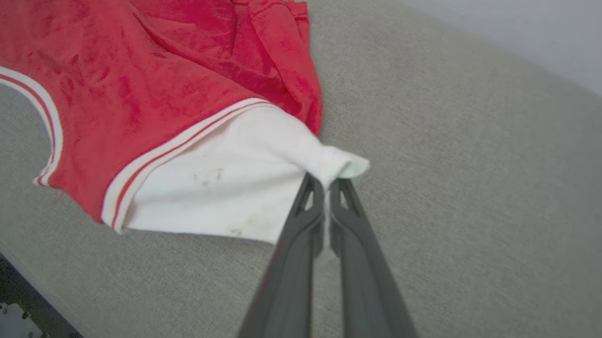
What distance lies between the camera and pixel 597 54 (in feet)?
1.33

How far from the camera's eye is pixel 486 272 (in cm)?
22.2

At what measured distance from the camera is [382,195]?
9.70 inches

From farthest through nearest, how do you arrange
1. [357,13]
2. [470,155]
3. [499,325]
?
[357,13] > [470,155] > [499,325]

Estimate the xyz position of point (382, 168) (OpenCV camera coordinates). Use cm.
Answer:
(7.8, -0.1, 25.5)

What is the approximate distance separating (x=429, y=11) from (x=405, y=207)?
48.2 centimetres

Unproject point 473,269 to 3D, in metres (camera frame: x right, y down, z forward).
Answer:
(0.146, 0.086, 0.223)

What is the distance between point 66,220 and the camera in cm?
25.1

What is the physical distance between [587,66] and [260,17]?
0.57m

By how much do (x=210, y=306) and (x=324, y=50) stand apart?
0.28 meters

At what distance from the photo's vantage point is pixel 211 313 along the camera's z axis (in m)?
0.22

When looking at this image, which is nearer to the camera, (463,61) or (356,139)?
(356,139)

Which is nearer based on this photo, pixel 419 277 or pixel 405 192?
pixel 419 277

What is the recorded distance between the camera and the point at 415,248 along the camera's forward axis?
0.23 m

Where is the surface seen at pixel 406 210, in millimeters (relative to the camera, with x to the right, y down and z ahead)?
(95, 38, 242)

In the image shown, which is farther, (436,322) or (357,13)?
(357,13)

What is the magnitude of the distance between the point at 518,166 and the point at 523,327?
0.487 ft

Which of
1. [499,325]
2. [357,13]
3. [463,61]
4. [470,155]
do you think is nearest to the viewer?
[499,325]

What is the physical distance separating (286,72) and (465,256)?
0.24 meters

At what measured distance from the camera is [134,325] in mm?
224

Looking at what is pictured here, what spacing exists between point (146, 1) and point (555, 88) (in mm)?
514

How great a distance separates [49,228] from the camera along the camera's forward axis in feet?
0.82

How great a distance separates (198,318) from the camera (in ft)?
0.72
